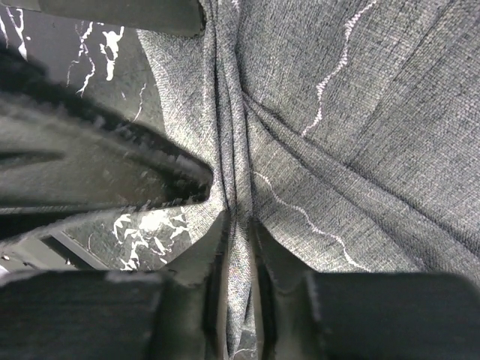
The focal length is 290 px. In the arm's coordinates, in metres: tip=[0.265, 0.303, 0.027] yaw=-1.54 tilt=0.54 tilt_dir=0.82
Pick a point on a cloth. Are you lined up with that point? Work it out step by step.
Cloth: at (331, 112)
Where the gripper would land: (239, 221)
Offset right in the picture ~ 0.036 m
Offset up in the picture ~ 0.057 m
Picture right, in the arm's axes = (cos(yaw), sin(yaw)) = (cos(-1.54), sin(-1.54)) = (0.031, -1.000)
Picture up, in the arm's axes = (-sin(yaw), cos(yaw)) = (1.000, 0.031)
Move = offset right * picture right + offset up * picture up = 0.036 * (0.031, -1.000) + 0.057 * (1.000, 0.031) = (0.058, -0.034) m
Target = tip + move = (0.265, 0.303) + (0.058, -0.034) = (0.323, 0.269) m
Distance to move = sqrt(0.058**2 + (-0.034)**2) = 0.067 m
Lined up (within 0.02 m)? 0.067 >= 0.02, so no
